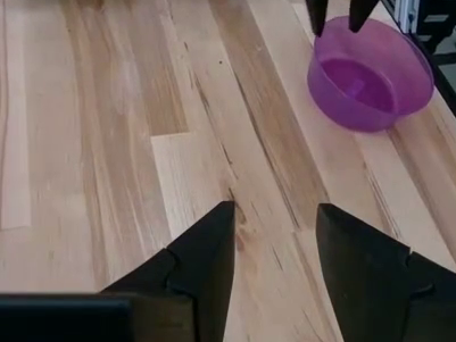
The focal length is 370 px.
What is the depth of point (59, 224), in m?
0.250
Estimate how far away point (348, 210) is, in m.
0.307
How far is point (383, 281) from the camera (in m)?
0.068
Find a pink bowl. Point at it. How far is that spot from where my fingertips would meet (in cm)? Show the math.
Where the fingertips would meet: at (282, 226), depth ≈ 11.0 cm
Pink bowl: at (371, 73), depth ≈ 39.7 cm
Ahead = object depth - fingertip depth = 39.7 - 11.0 = 28.7 cm
Right of the fingertips ≈ 12.2 cm
Down from the fingertips ≈ -11.5 cm
Total distance = √(ahead² + right² + down²) = √(28.7² + 12.2² + (-11.5)²) = 33.2 cm
